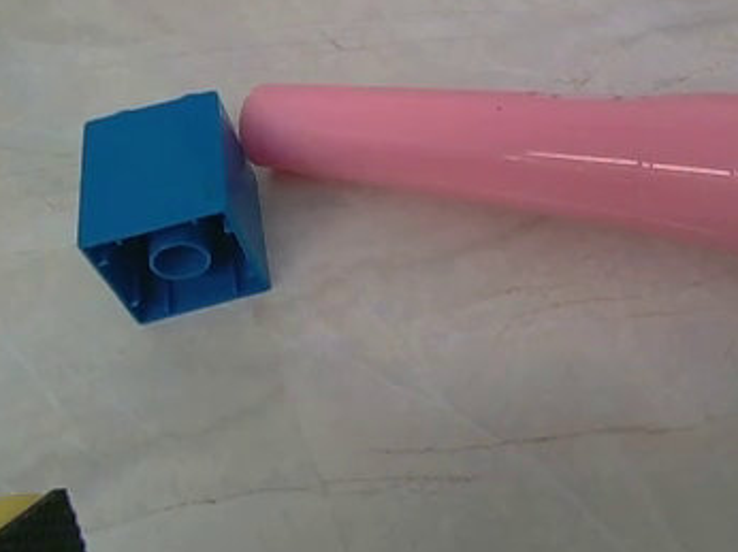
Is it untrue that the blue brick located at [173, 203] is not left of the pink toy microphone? yes
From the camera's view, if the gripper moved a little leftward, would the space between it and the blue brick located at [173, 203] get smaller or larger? smaller
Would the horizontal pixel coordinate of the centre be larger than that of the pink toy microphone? no
